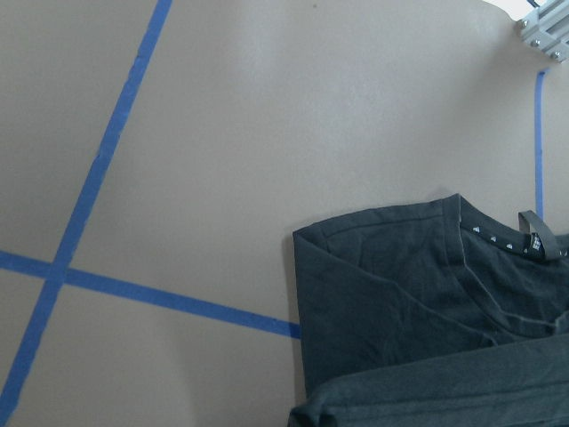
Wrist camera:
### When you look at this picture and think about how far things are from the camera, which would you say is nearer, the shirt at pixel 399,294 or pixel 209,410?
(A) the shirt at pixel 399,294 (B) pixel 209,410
(B) pixel 209,410

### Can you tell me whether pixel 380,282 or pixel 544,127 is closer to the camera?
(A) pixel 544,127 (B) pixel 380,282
(B) pixel 380,282

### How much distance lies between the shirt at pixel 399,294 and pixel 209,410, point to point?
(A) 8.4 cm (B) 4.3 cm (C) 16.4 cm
(C) 16.4 cm

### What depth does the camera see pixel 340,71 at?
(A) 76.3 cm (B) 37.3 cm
(B) 37.3 cm

